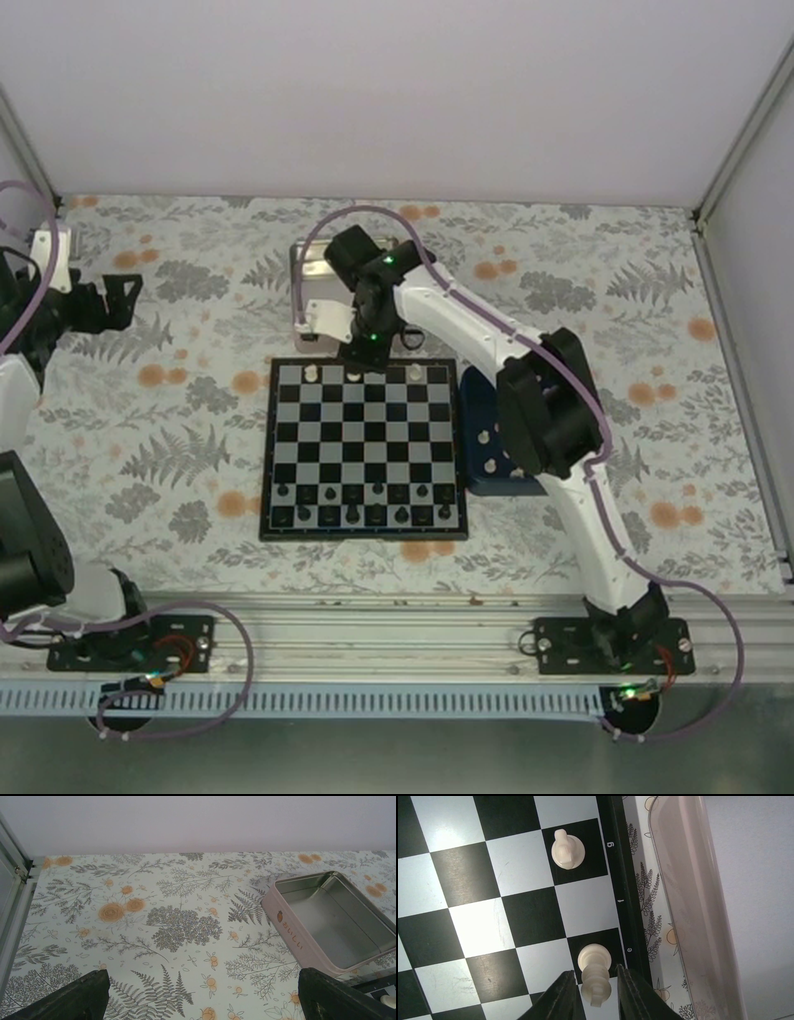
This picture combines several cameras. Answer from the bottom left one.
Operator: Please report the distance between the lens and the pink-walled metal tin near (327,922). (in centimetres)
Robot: 41.0cm
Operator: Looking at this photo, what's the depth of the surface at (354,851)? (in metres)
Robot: 0.606m
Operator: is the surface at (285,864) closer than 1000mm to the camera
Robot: yes
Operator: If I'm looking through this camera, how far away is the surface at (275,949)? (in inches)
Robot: 13.7in
